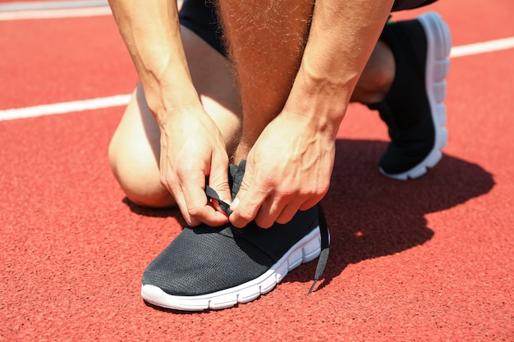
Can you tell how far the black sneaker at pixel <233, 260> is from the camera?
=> 3.9 ft.
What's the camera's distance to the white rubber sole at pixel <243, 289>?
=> 3.8 ft.
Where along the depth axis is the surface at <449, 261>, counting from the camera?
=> 4.2 ft.
